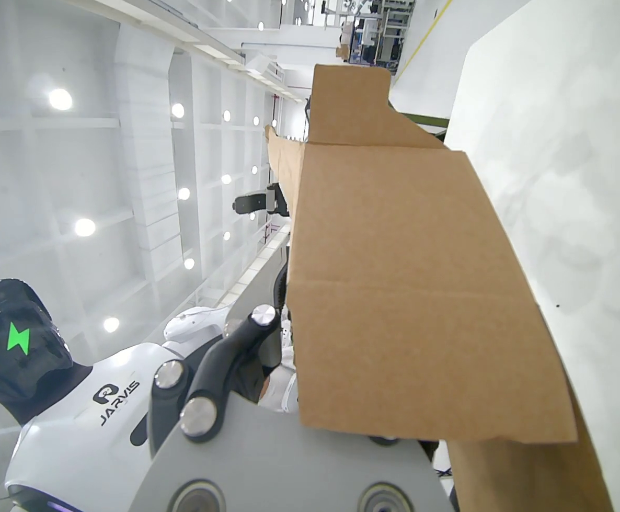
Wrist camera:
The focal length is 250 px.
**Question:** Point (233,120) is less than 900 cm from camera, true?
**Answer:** Yes

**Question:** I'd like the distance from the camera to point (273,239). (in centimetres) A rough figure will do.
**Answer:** Roughly 697 cm from the viewpoint.

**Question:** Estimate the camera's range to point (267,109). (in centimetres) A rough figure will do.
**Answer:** 646 cm or so.

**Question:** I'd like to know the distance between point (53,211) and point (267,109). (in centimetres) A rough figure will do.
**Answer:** Straight line: 533 cm.

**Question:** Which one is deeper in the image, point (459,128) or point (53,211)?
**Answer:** Point (53,211), by depth.

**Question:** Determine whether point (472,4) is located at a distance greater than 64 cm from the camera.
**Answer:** Yes

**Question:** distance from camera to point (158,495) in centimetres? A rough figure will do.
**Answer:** It's roughly 5 cm from the lens.

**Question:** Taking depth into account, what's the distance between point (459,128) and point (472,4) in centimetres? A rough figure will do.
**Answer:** About 209 cm apart.

